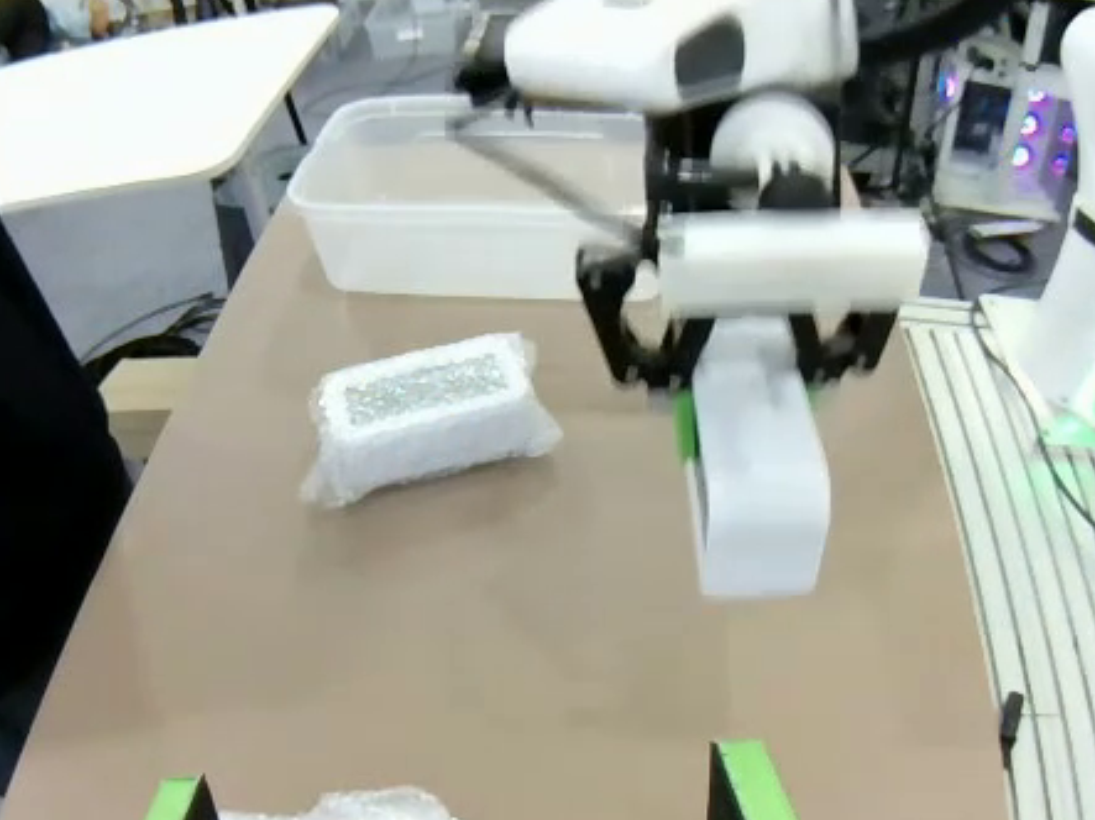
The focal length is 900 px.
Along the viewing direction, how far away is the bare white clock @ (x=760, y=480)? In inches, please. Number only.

12.8

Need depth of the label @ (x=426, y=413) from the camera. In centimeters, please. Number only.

58.8

